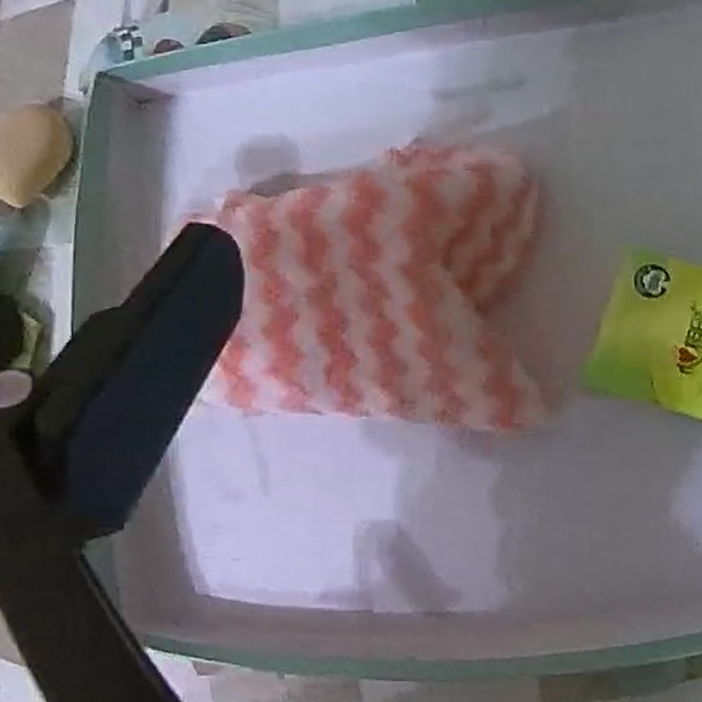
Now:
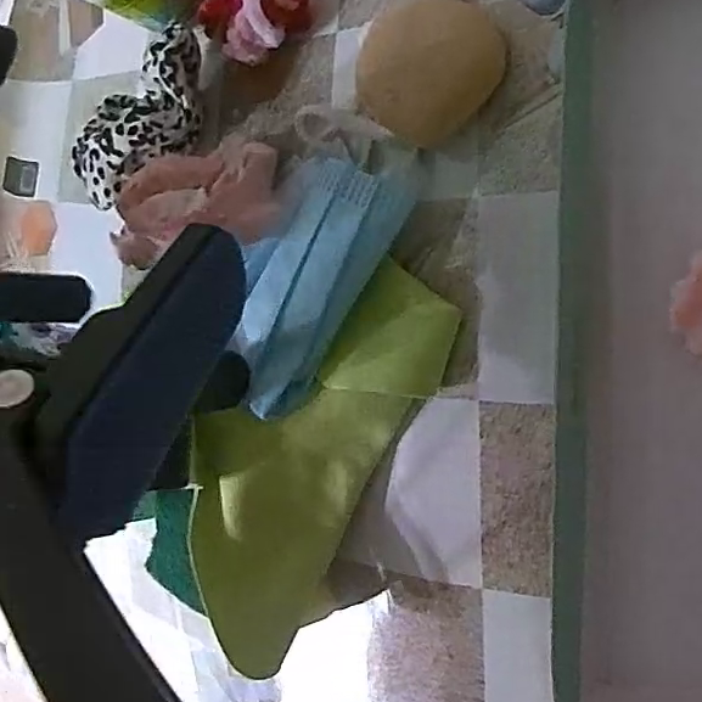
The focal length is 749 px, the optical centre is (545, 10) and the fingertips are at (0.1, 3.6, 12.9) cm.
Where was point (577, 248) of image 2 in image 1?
[86, 268]
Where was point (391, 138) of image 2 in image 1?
[3, 204]
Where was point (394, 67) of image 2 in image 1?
[1, 151]
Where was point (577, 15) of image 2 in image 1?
[96, 115]
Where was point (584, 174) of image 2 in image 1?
[93, 227]
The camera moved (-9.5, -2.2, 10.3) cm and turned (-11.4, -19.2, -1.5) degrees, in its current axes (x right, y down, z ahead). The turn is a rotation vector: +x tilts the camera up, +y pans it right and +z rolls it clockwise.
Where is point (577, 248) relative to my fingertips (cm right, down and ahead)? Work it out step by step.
Match in image 1: (86, 268)
Lens distortion: too large to triangulate
Depth ≈ 19.1 cm
Right of the camera ≈ 0.8 cm
Down from the camera ≈ 6.3 cm
Offset = (right, down, depth) − fingertips = (0.8, 6.3, 19.1) − (0.1, 3.6, 12.9) = (0.7, 2.7, 6.2) cm
Would the fingertips close on that exact spot? no
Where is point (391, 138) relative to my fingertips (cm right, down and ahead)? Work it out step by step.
Match in image 1: (3, 204)
Lens distortion: too large to triangulate
Depth ≈ 23.8 cm
Right of the camera = (x − centre x) × depth / focal length = (391 − 545) × 23.8 / 749 = -4.9 cm
Down from the camera = (y − centre y) × depth / focal length = (138 − 10) × 23.8 / 749 = 4.1 cm
Offset = (right, down, depth) − fingertips = (-4.9, 4.1, 23.8) − (0.1, 3.6, 12.9) = (-5.0, 0.5, 10.9) cm
Would the fingertips close on that exact spot? no
